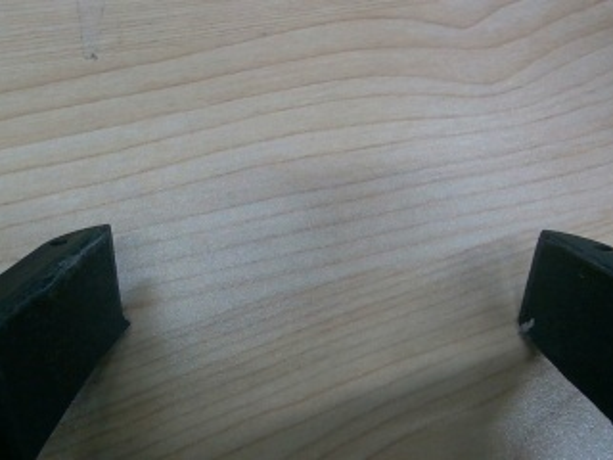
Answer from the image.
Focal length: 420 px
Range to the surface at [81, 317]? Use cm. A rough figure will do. The camera is 7 centimetres from the surface at [81, 317].
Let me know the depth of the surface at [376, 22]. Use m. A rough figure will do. Its depth is about 0.16 metres.
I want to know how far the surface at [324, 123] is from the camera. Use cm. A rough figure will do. Its depth is about 14 centimetres.
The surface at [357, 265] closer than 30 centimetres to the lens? yes
